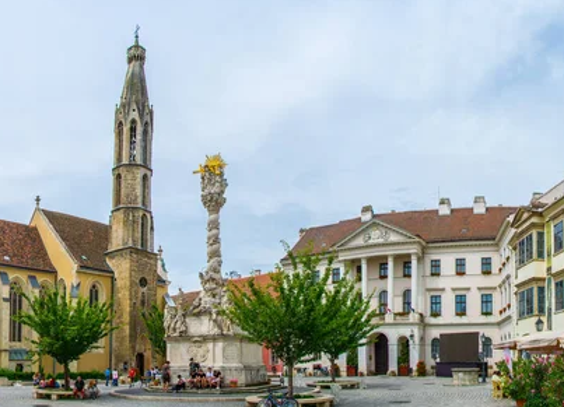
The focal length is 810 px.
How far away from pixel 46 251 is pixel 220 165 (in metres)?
33.3

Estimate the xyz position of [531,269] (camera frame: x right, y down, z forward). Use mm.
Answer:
(12567, 3312, 41583)

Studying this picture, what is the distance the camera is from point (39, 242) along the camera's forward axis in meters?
67.4

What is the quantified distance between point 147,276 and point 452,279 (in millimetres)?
24867

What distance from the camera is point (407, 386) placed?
4401 cm

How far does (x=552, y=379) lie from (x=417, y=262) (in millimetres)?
43852

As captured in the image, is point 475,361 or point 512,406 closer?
point 512,406

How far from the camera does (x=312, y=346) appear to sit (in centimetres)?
2782

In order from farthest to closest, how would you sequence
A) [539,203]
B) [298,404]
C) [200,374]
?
[539,203]
[200,374]
[298,404]

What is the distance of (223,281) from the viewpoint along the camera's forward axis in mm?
37541

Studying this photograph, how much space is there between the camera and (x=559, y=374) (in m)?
20.9

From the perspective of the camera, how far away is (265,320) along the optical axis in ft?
89.7

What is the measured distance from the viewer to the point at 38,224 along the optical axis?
68.7m

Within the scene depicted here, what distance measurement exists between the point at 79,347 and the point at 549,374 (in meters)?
21.4

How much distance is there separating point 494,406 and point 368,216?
44.1m

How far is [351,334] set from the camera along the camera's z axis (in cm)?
3893

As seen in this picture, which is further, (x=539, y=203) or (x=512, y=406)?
(x=539, y=203)

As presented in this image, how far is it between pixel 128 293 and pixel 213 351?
31.9 metres

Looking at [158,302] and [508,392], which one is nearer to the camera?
[508,392]

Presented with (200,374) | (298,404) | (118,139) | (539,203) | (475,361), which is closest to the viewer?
(298,404)

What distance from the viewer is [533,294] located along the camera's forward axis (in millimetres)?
41567

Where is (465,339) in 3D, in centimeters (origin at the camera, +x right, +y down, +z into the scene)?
(1297, 961, 5836)

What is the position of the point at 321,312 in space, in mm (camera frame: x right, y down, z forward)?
(1316, 3684, 27621)
